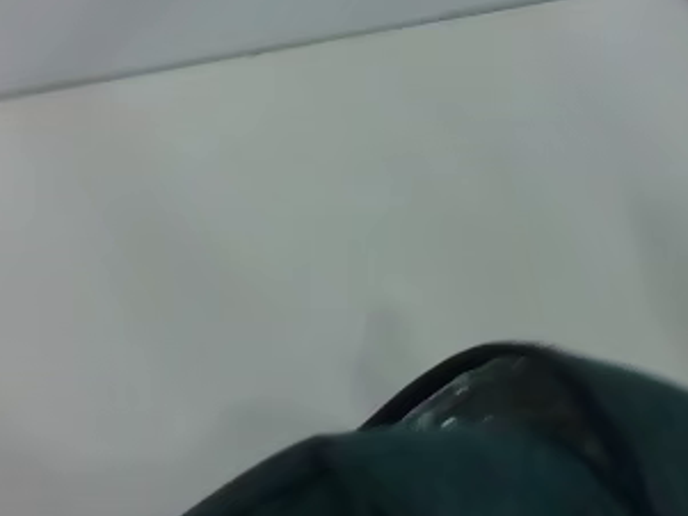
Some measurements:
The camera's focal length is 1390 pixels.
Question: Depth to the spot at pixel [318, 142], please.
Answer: 53.5 cm

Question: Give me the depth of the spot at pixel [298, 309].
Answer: 47.1 cm

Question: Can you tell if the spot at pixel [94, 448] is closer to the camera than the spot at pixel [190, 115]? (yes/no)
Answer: yes

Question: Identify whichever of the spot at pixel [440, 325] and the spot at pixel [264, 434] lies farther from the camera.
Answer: the spot at pixel [440, 325]

